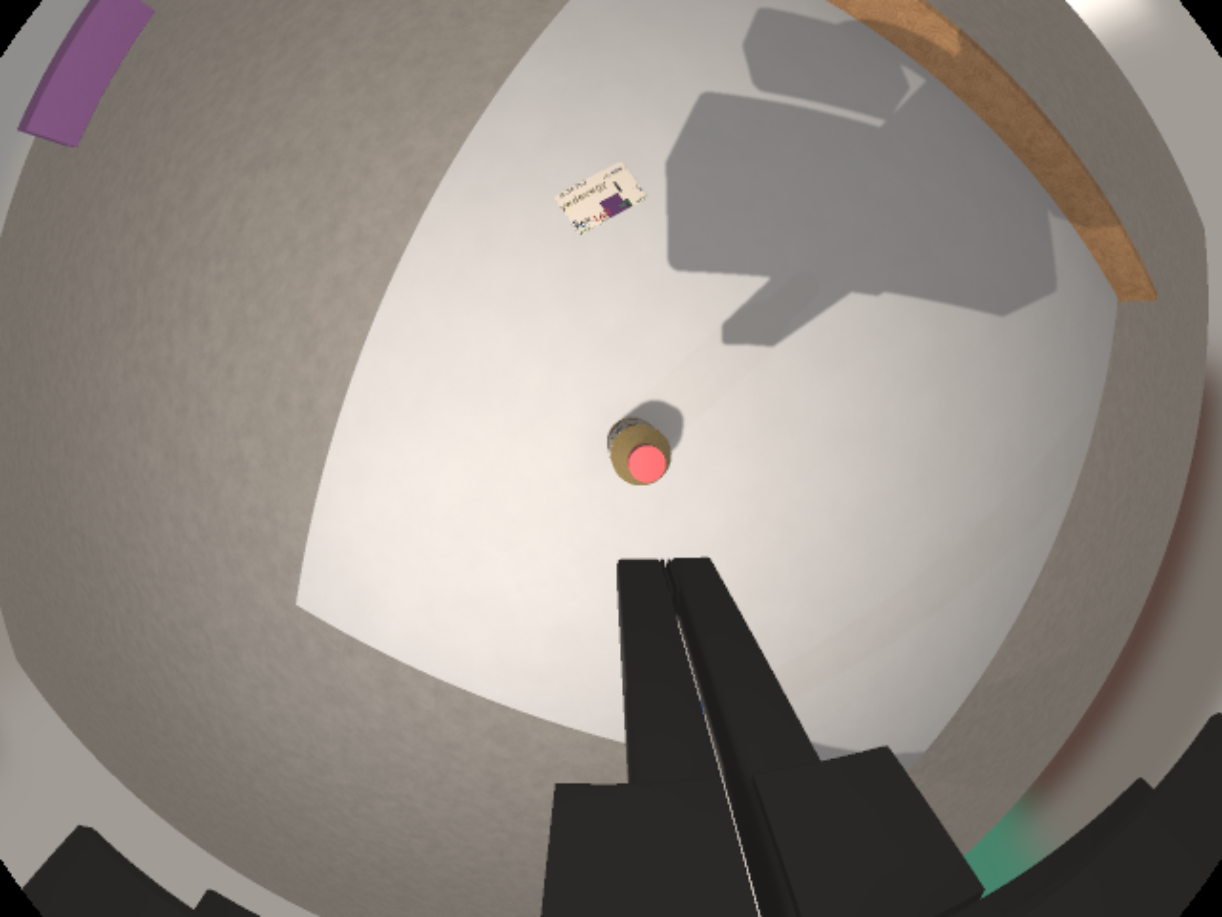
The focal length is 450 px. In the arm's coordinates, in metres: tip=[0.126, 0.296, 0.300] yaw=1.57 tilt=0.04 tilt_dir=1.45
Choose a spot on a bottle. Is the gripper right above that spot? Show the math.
Bottle: pixel (638, 451)
Going straight down, the gripper lands at: (614, 448)
Offset right in the image ≈ 0.017 m
Offset up in the image ≈ 0.002 m
Image right, in the arm's axes = (cos(yaw), sin(yaw)) = (cos(1.57), sin(1.57)) = (0.001, 1.000)
Image up, in the arm's axes = (-sin(yaw), cos(yaw)) = (-1.000, 0.001)
Move = offset right × image right + offset up × image up = 0.017 × (0.001, 1.000) + 0.002 × (-1.000, 0.001) = (-0.002, 0.017) m
New position = tip + move = (0.126, 0.296) + (-0.002, 0.017) = (0.124, 0.313) m
Length of the move = √((-0.002)² + 0.017²) = 0.017 m
Lined up (within 0.02 m)? 0.017 < 0.02, so yes
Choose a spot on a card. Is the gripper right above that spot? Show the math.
Card: pixel (600, 197)
Going straight down, the gripper lands at: (614, 448)
Offset right in the image ≈ -0.009 m
Offset up in the image ≈ 0.259 m
Image right, in the arm's axes = (cos(yaw), sin(yaw)) = (cos(1.57), sin(1.57)) = (0.001, 1.000)
Image up, in the arm's axes = (-sin(yaw), cos(yaw)) = (-1.000, 0.001)
Move = offset right × image right + offset up × image up = -0.009 × (0.001, 1.000) + 0.259 × (-1.000, 0.001) = (-0.259, -0.009) m
New position = tip + move = (0.126, 0.296) + (-0.259, -0.009) = (-0.133, 0.287) m
Length of the move = √((-0.259)² + (-0.009)²) = 0.259 m
Lined up (within 0.02 m)? 0.259 ≥ 0.02, so no
